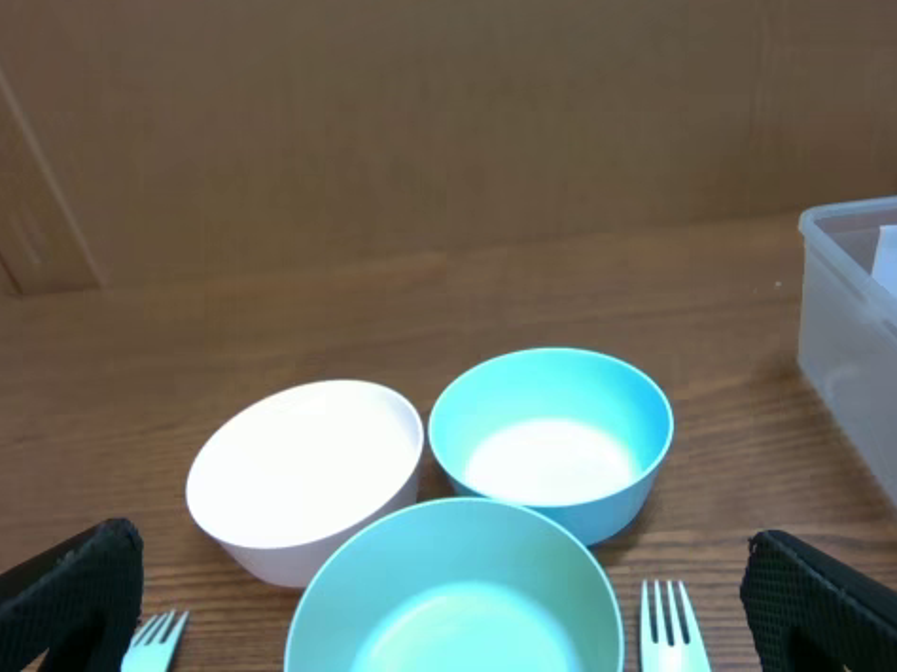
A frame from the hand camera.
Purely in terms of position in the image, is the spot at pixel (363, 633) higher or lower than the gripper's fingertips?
Lower.
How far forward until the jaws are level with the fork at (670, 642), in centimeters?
About 9.4 centimeters.
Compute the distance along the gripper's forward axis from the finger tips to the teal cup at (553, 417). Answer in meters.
About 0.240 meters.
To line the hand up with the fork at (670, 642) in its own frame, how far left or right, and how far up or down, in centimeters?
Right 8.9 centimeters / down 14.6 centimeters.
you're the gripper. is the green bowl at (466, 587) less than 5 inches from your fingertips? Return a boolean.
False
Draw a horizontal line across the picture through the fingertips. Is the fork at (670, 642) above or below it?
Below.
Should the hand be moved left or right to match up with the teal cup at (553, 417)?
Right.
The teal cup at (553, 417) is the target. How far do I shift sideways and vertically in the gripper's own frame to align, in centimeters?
Right 6.3 centimeters / down 13.6 centimeters.
